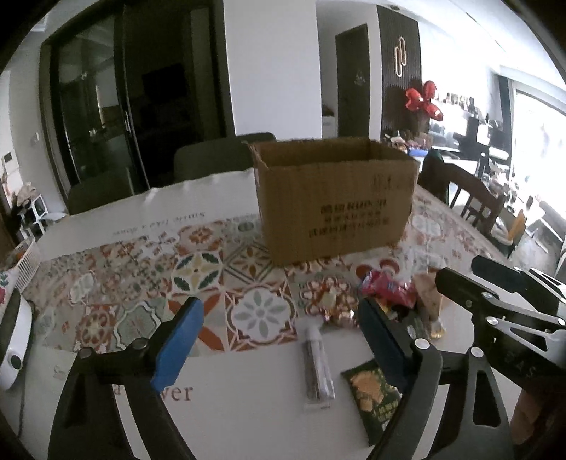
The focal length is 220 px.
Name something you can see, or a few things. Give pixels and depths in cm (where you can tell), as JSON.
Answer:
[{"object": "open cardboard box", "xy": [336, 201], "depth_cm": 26.6}, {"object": "white appliance", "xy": [11, 339]}, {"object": "green pack", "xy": [374, 393], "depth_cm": 15.8}, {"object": "slim clear packet", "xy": [318, 364]}]

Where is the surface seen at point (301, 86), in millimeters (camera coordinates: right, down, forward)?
(138, -1005, 1153)

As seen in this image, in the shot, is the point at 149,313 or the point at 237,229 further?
the point at 237,229

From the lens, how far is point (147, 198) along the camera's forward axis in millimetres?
589

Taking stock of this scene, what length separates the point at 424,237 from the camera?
13.99 inches

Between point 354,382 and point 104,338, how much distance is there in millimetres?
332

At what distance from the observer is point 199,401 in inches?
6.65

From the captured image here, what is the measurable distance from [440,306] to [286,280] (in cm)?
21.6

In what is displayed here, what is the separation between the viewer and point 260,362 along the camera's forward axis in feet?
0.682

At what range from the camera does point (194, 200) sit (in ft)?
1.736

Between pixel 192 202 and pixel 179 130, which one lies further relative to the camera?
pixel 179 130

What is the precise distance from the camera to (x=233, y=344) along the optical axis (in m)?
0.226

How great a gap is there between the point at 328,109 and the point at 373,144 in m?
3.659

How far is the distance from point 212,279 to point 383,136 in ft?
8.842

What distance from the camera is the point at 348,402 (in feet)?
0.535

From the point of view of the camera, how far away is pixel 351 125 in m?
2.838

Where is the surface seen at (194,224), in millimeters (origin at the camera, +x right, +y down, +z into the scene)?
(-183, -34, 438)
